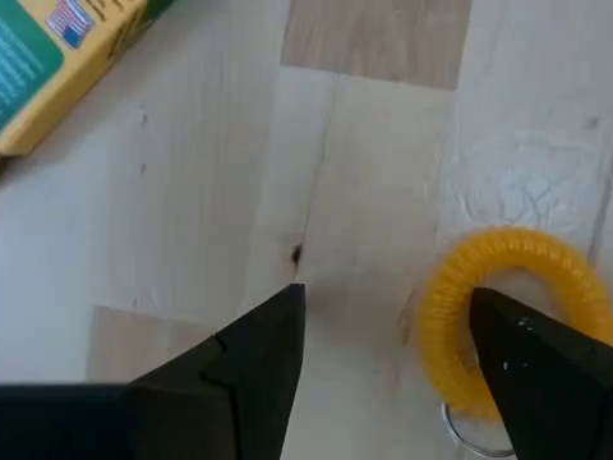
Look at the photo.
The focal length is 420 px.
Relative to my fingertips, how far to the side is the yellow-and-green card box located at column 32, row 50? Round it. Reply in plain English.
Answer:
Roughly 9cm to the left for the yellow-and-green card box located at column 32, row 50.
How far forward must the end effector still travel before its fingertips draw level with the yellow-and-green card box located at column 32, row 50? Round it. Tell me briefly.
Answer:
About 1cm.
wrist cam says up or down from the tool axis for the yellow-and-green card box located at column 32, row 50? Answer in a sentence.
Answer:
Head up to aim at the yellow-and-green card box located at column 32, row 50.
